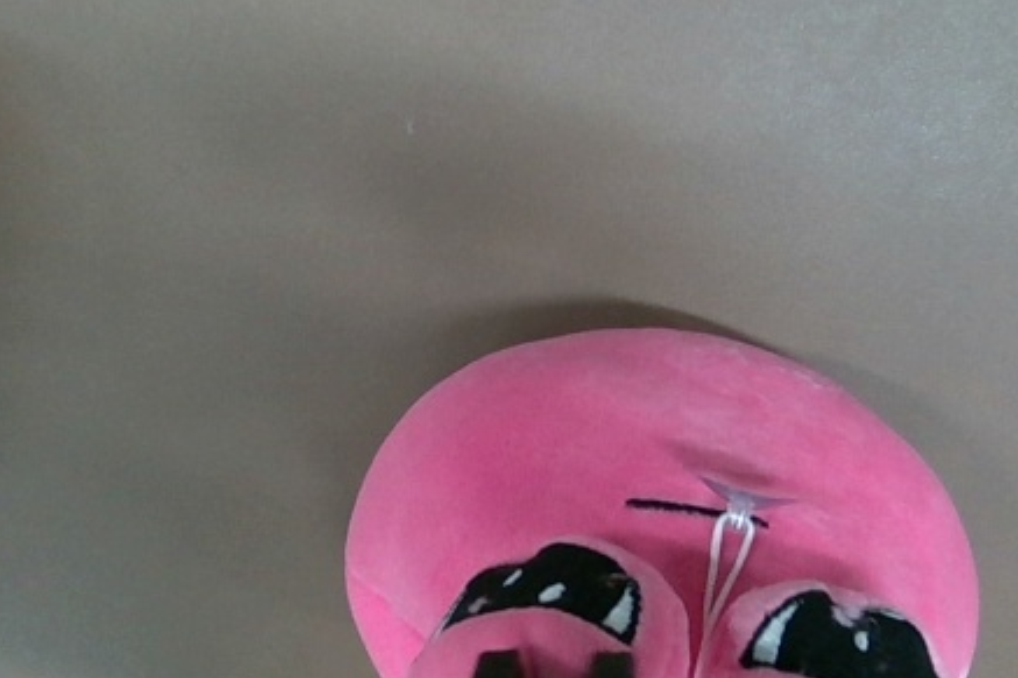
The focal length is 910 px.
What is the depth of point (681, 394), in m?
0.254
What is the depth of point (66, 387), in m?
0.344
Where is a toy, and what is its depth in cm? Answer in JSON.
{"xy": [679, 497], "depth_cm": 22.6}
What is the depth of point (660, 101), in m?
0.298
